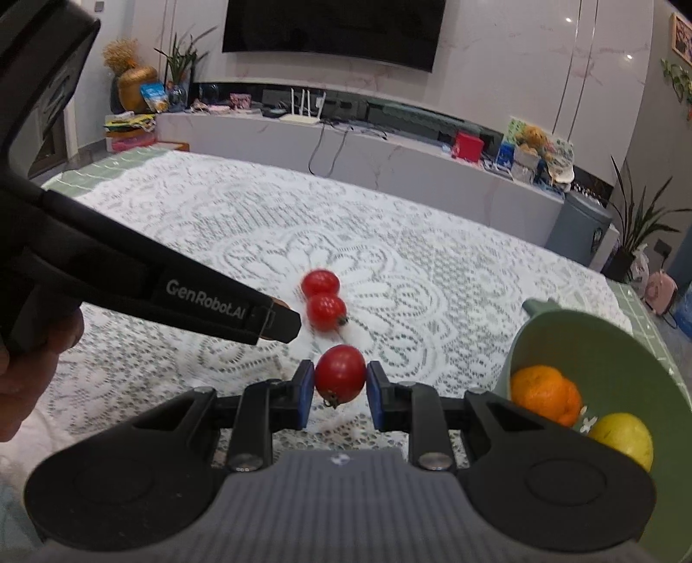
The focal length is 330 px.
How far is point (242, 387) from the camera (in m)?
0.203
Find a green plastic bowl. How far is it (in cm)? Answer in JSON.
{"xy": [606, 346], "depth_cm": 18.7}
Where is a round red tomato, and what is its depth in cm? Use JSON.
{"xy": [340, 374], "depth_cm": 13.6}
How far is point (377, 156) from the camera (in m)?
1.451
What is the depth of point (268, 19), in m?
1.281
